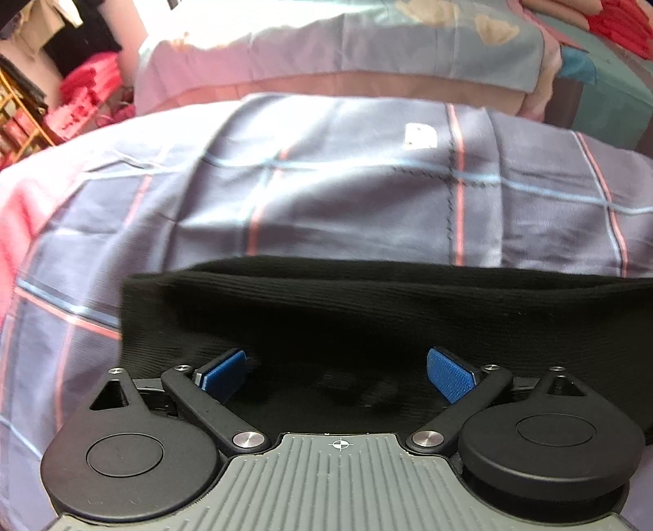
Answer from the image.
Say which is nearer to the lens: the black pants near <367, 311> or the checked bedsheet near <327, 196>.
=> the black pants
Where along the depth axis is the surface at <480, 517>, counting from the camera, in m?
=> 0.038 m
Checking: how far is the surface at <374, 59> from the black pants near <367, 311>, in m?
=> 0.614 m
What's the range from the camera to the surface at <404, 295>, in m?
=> 0.173 m
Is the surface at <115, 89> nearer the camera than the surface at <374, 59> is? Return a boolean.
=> false
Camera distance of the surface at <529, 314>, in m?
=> 0.164 m
